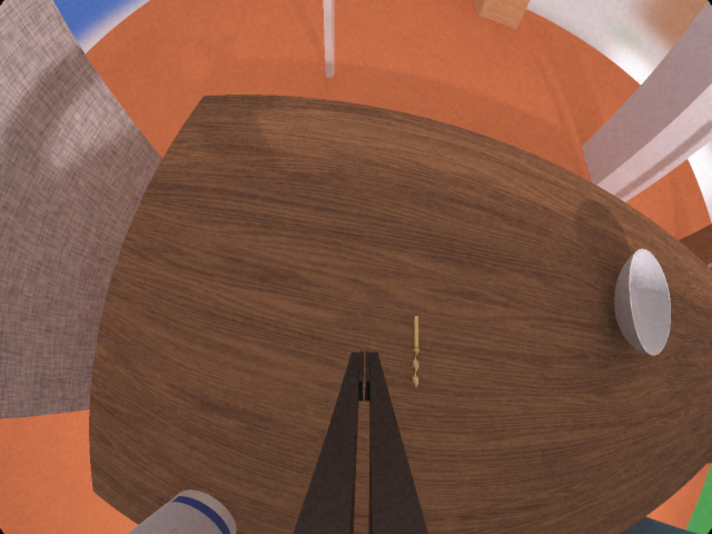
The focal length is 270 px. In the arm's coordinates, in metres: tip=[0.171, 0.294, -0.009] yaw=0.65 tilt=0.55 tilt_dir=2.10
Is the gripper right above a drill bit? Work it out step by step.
Drill bit: pixel (415, 348)
Going straight down, the gripper lands at: (357, 355)
Gap right in the picture: about 0.044 m
Gap up in the picture: about 0.005 m
Picture right, in the arm's axes = (cos(yaw), sin(yaw)) = (cos(0.65), sin(0.65)) = (0.796, 0.605)
Picture up, in the arm's axes = (-sin(yaw), cos(yaw)) = (-0.605, 0.796)
Move = gap right * picture right + gap up * picture up = 0.044 * (0.796, 0.605) + 0.005 * (-0.605, 0.796) = (0.032, 0.031) m
Goal = tip + move = (0.171, 0.294) + (0.032, 0.031) = (0.203, 0.325) m
Length of the move = sqrt(0.032^2 + 0.031^2) = 0.045 m
Lined up (within 0.02 m)? 0.045 >= 0.02, so no
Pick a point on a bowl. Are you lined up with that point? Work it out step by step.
Bowl: pixel (643, 303)
Going straight down, the gripper lands at: (357, 355)
Gap right in the picture: about 0.369 m
Gap up in the picture: about 0.030 m
Picture right, in the arm's axes = (cos(yaw), sin(yaw)) = (cos(0.65), sin(0.65)) = (0.796, 0.605)
Picture up, in the arm's axes = (-sin(yaw), cos(yaw)) = (-0.605, 0.796)
Move = gap right * picture right + gap up * picture up = 0.369 * (0.796, 0.605) + 0.030 * (-0.605, 0.796) = (0.276, 0.247) m
Goal = tip + move = (0.171, 0.294) + (0.276, 0.247) = (0.447, 0.541) m
Length of the move = sqrt(0.276^2 + 0.247^2) = 0.370 m
Lined up (within 0.02 m)? 0.370 >= 0.02, so no
